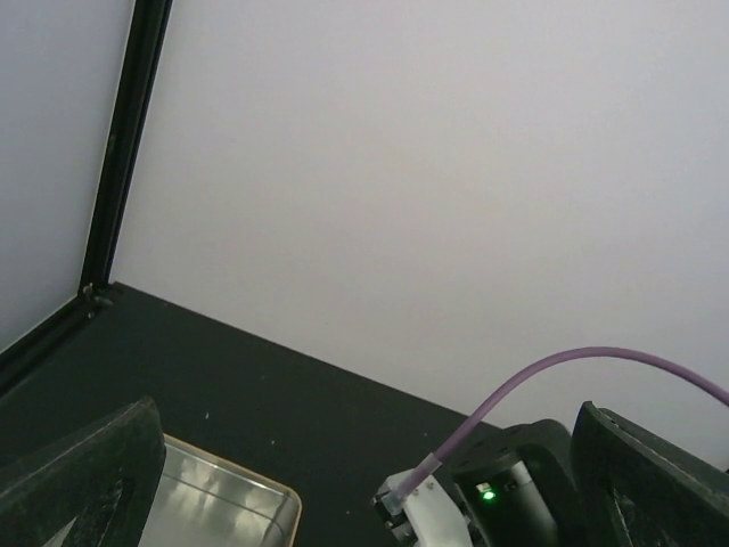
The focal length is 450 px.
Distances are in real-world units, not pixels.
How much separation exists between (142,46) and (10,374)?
413 millimetres

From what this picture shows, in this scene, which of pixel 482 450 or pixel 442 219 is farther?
pixel 442 219

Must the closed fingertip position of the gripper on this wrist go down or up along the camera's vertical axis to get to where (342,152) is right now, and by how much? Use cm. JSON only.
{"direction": "up", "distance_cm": 20.4}

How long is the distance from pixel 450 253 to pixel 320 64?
1.045ft

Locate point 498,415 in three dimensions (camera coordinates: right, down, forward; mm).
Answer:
(236, 248, 798)

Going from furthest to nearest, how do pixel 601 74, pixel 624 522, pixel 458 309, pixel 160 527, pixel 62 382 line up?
pixel 458 309 → pixel 601 74 → pixel 62 382 → pixel 160 527 → pixel 624 522

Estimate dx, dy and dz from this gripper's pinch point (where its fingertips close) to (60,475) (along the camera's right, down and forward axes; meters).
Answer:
(-0.046, -0.004, -0.030)

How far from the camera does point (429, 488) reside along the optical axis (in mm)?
319

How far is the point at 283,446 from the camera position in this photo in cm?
54.7

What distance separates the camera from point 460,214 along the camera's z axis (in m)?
0.649

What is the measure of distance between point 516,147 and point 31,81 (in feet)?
1.820

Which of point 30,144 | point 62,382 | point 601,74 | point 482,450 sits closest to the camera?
point 482,450

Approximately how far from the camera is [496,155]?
614 millimetres

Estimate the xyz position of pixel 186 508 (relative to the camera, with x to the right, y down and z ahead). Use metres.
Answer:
(-0.174, 0.224, 0.426)

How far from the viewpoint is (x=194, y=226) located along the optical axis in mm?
662

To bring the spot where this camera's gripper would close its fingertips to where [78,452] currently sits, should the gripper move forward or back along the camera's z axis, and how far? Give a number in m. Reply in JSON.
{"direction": "back", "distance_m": 0.027}

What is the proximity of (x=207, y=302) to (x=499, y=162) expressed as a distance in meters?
0.490

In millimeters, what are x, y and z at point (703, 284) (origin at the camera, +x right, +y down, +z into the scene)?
(524, 12, 688)

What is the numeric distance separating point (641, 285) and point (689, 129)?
9.15 inches

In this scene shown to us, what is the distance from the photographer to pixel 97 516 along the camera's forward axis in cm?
8.0

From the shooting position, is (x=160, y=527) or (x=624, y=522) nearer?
(x=624, y=522)

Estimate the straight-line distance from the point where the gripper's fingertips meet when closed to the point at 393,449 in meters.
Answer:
0.566

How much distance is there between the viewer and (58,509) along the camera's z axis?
0.213ft

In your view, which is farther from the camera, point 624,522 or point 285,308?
point 285,308

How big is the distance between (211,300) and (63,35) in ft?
1.289

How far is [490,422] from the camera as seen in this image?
2.637 feet

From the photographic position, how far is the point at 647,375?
75.9cm
